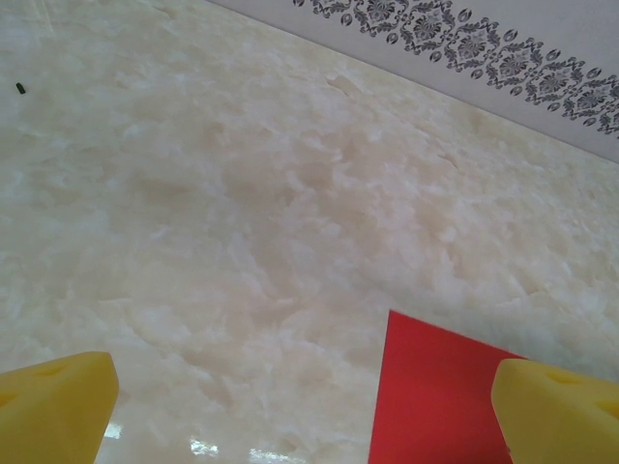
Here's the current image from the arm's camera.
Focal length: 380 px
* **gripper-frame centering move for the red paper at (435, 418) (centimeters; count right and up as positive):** 10.9, -20.4
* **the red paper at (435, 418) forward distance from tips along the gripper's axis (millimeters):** 148
